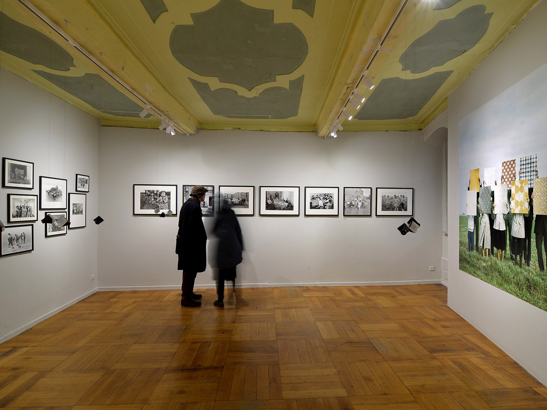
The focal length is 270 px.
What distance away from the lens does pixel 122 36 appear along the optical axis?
9.82 feet

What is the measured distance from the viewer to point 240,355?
10.1 feet

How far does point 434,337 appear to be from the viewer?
11.1 feet

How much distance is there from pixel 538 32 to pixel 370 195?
12.0 ft

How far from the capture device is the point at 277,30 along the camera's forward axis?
9.28 ft

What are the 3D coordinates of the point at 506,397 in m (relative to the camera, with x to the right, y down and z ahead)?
(2.02, 1.68, 2.31)

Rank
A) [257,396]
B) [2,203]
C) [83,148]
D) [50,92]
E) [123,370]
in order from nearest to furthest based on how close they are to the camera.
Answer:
[257,396]
[123,370]
[2,203]
[50,92]
[83,148]

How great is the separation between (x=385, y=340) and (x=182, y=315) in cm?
292

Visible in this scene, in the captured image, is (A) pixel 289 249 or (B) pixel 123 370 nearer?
(B) pixel 123 370

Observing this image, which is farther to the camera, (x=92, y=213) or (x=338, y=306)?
(x=92, y=213)

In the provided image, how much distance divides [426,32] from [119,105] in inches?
189

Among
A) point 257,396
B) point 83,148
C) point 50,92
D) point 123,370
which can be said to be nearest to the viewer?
point 257,396

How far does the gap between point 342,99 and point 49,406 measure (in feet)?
14.6

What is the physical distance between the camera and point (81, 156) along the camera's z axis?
512 centimetres

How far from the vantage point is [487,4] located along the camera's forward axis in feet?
8.16

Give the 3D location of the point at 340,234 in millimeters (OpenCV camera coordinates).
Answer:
(1442, 635, 5871)

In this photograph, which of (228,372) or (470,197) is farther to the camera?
(470,197)

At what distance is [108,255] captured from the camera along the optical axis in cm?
568

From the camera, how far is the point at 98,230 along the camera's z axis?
18.6 feet

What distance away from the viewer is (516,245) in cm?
285

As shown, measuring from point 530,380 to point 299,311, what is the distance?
9.01 ft

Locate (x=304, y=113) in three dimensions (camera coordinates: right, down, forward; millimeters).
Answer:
(613, -1759, 5261)

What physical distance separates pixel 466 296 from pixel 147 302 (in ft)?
16.7
